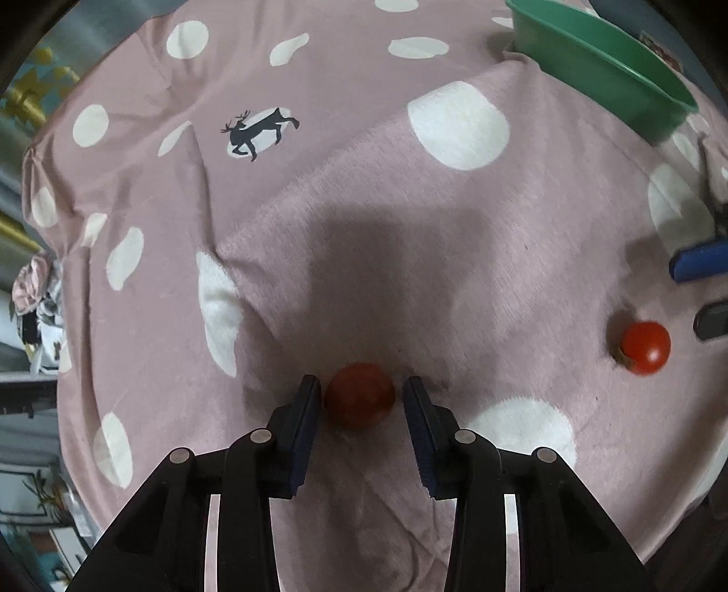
> On the screen, to get to the pink dotted cloth at pixel 410,205, which vertical direction does the red tomato at pixel 360,394 need to take?
up
> Is the red tomato at pixel 360,394 less than 6 centimetres wide from edge to edge? Write 1 for yes and 0 for no.
1
